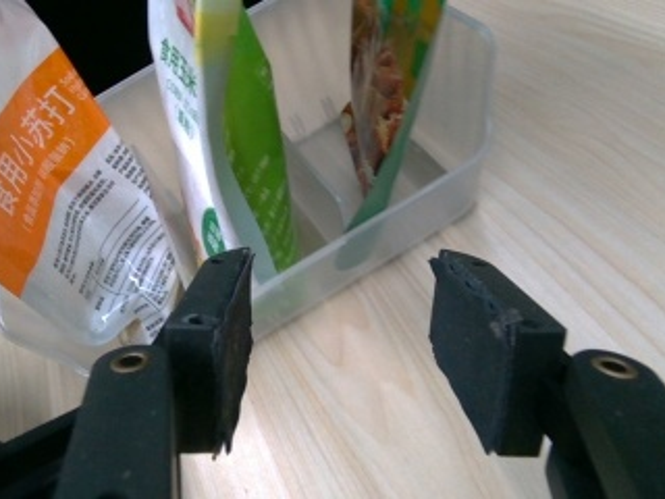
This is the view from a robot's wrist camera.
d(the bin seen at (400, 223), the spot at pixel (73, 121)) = 15.7 centimetres
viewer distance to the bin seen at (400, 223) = 21.9 centimetres
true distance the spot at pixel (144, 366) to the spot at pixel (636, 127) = 29.0 centimetres
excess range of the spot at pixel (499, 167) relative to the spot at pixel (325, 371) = 4.3 centimetres
